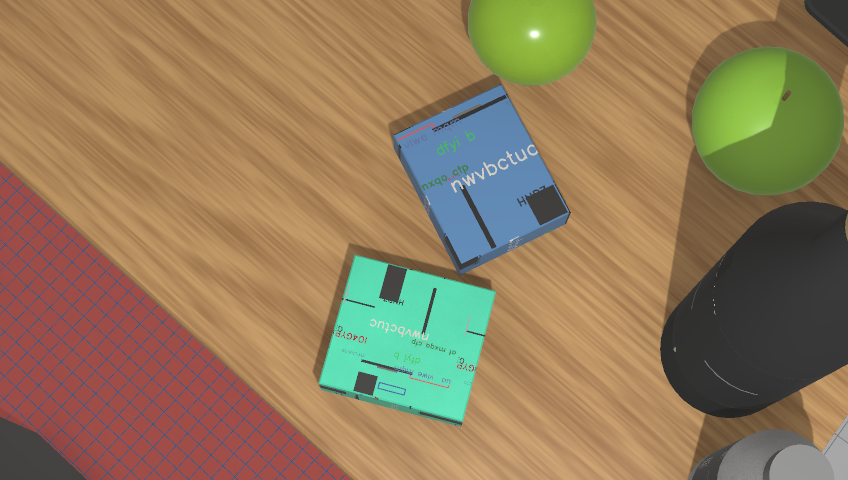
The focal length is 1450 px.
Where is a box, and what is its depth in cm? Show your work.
Pixel: (480, 179)
Opposite edges: (445, 110), (516, 247)
Size in the image = √((516 - 445)² + (247 - 110)²) = 154 px
True size ≈ 8.9 cm
Depth = focal length × true size / size in the image = 1450 × 8.9 / 154 = 83.8 cm
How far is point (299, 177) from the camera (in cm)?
85.3
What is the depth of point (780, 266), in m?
0.618
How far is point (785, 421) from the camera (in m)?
0.821
